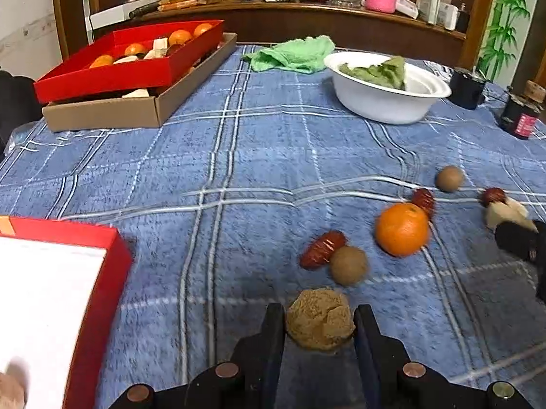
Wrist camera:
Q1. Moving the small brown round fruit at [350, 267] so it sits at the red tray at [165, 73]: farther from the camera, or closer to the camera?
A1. Farther

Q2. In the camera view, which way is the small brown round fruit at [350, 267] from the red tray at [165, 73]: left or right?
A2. Right

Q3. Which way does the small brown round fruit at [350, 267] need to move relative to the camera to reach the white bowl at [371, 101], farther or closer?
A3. Farther

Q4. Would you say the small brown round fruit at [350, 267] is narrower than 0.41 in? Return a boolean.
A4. False

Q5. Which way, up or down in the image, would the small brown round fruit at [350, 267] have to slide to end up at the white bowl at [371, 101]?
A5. Up

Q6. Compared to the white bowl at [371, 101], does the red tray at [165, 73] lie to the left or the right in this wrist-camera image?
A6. Left

